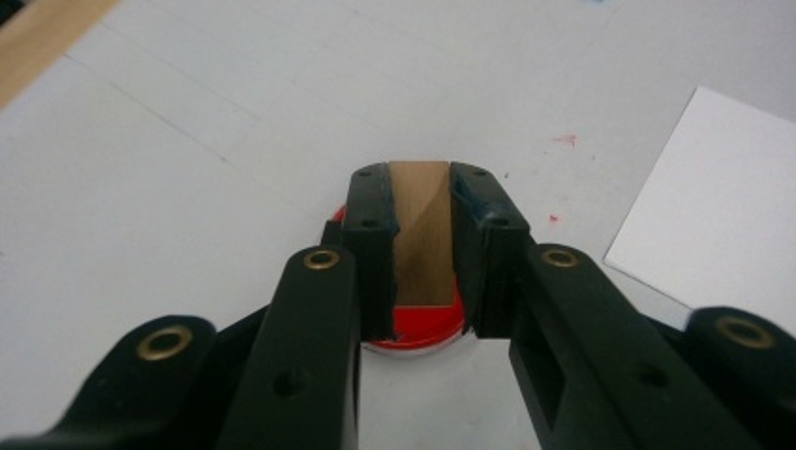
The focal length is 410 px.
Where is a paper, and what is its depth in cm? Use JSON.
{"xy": [706, 239], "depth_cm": 17.7}
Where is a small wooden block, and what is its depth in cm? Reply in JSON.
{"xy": [421, 179], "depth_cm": 10.7}
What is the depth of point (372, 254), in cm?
8.3
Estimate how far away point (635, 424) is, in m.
0.046
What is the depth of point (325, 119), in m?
0.223
